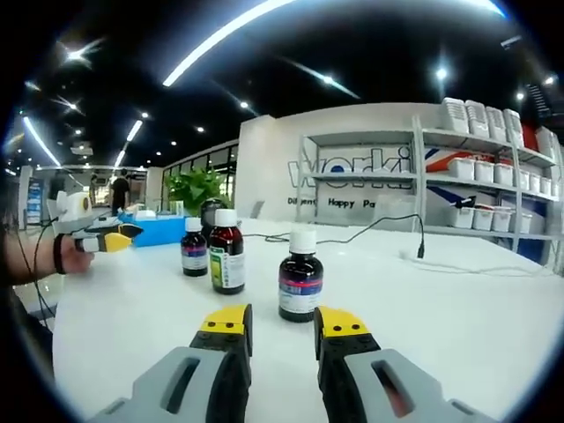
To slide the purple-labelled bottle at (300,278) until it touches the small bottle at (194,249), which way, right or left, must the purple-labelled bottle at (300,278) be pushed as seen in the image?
Left.

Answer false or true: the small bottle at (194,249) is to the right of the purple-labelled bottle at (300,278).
False.

